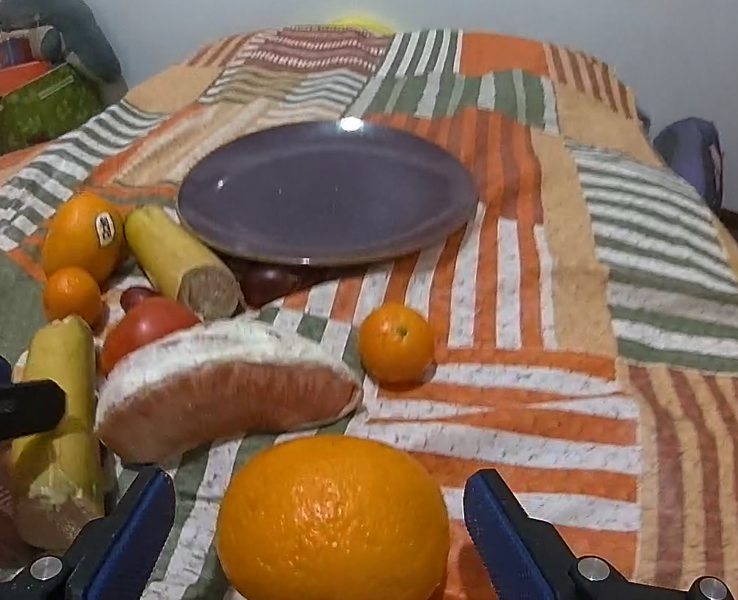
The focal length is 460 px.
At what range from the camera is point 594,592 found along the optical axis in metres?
0.061

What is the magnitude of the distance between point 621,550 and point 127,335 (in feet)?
0.682

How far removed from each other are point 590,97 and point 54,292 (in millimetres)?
563

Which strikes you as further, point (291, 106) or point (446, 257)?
point (291, 106)

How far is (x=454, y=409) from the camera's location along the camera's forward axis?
18.4cm

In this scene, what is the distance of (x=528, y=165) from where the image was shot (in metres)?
0.326

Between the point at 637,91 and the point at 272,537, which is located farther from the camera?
the point at 637,91

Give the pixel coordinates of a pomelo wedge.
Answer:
[226,389]

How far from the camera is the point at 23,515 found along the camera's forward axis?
4.27 inches

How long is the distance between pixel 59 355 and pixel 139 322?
45 mm

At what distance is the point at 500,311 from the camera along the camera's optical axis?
0.754ft

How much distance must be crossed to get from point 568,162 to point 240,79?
396mm

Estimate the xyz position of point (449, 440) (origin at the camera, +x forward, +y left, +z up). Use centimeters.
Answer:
(16.4, -3.1, -5.2)

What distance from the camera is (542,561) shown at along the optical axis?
7.2 centimetres

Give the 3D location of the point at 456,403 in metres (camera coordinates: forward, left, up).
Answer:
(0.188, -0.038, -0.043)

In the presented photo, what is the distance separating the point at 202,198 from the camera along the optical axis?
28.4 cm

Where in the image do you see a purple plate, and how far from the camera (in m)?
[330, 189], 0.306 m

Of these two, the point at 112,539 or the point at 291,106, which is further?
the point at 291,106

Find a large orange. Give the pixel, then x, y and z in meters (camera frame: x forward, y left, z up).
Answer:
[330,528], at (0.097, 0.008, -0.053)

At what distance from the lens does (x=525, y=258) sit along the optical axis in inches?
9.76
